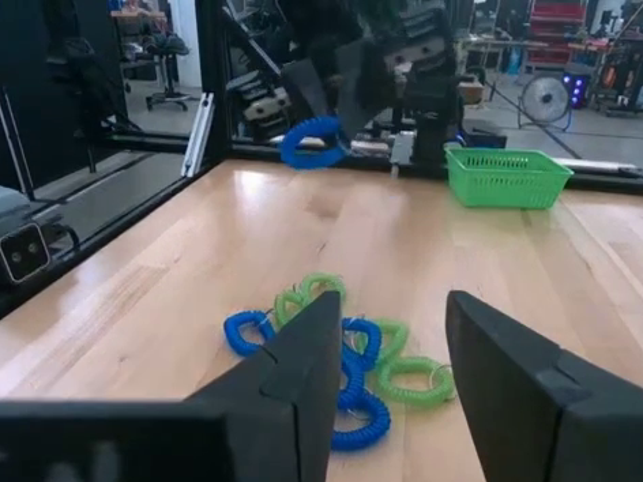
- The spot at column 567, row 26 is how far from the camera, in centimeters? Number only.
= 404.7
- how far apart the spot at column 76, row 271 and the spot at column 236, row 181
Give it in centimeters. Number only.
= 28.3
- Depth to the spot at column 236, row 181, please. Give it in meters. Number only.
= 0.674
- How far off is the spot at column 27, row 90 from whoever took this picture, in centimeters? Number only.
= 287.0
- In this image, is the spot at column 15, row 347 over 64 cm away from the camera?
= no
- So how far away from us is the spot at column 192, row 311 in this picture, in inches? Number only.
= 15.2
